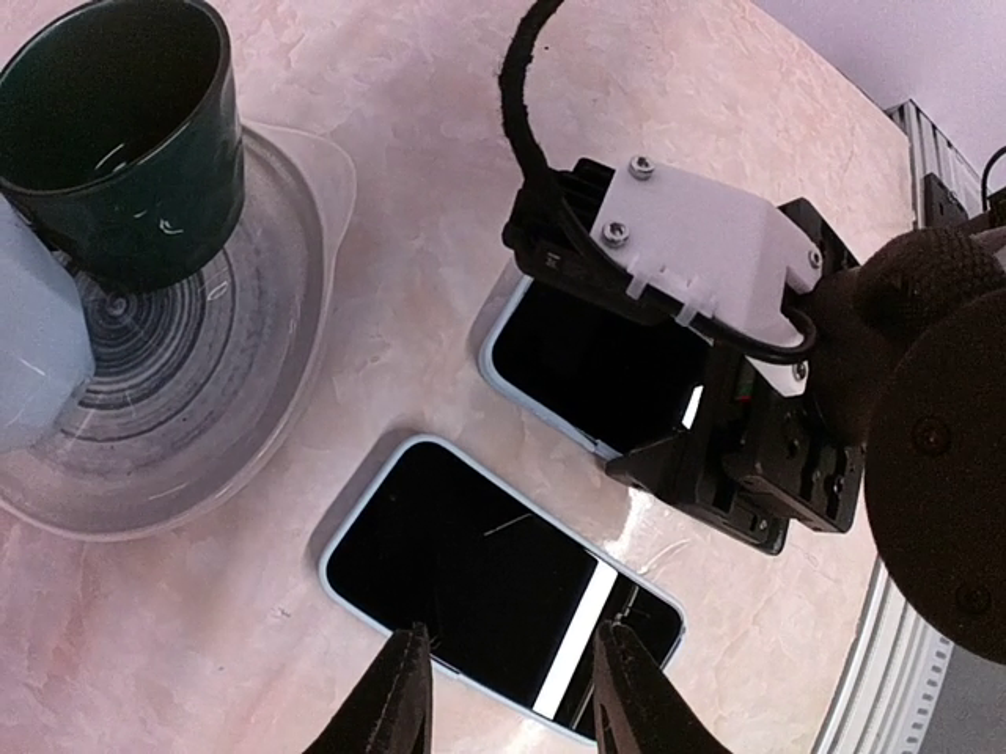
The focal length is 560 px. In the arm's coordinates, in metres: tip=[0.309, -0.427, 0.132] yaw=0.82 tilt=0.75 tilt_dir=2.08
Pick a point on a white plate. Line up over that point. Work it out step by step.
White plate: at (283, 354)
Spot straight below the gripper: (429, 585)
Gap right in the image ≈ -0.057 m
Gap up in the image ≈ 0.086 m
Image right, in the arm's axes = (cos(yaw), sin(yaw)) = (cos(0.82), sin(0.82)) = (0.682, 0.731)
Image up, in the arm's axes = (-sin(yaw), cos(yaw)) = (-0.731, 0.682)
Move = gap right × image right + gap up × image up = -0.057 × (0.682, 0.731) + 0.086 × (-0.731, 0.682) = (-0.102, 0.017) m
Goal = tip + move = (0.309, -0.427) + (-0.102, 0.017) = (0.207, -0.410) m
Length of the move = √((-0.102)² + 0.017²) = 0.103 m
Lined up already (within 0.02 m)? 0.103 ≥ 0.02, so no
